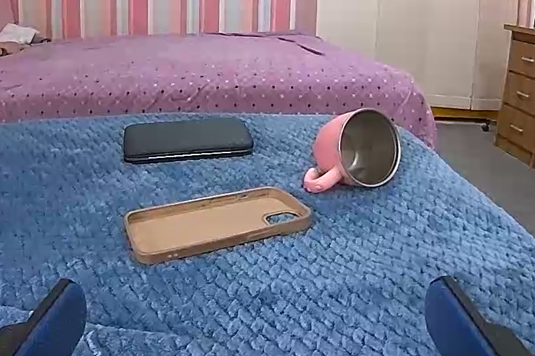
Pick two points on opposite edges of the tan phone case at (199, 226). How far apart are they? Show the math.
Actual size ≈ 15.5 cm
Opposite edges: (128, 240), (306, 206)
Size in the image = √((306 − 128)² + (240 − 206)²) = 181 px
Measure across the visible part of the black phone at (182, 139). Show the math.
Actual size ≈ 15.6 cm
Opposite edges: (122, 144), (251, 134)
Size in the image = √((251 − 122)² + (144 − 134)²) = 129 px
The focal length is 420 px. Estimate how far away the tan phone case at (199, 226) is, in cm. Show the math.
Depth = focal length × actual size ÷ size in the image = 420 × 15.5 ÷ 181 = 36.0 cm
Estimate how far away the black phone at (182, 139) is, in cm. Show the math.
Depth = focal length × actual size ÷ size in the image = 420 × 15.6 ÷ 129 = 50.8 cm
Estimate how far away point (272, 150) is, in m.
0.505
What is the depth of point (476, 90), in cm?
264.1
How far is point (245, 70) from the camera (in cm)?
118.0
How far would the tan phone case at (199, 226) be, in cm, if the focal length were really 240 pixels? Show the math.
Depth = focal length × actual size ÷ size in the image = 240 × 15.5 ÷ 181 = 20.6 cm
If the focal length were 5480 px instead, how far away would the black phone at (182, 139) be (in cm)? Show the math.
Depth = focal length × actual size ÷ size in the image = 5480 × 15.6 ÷ 129 = 662.7 cm
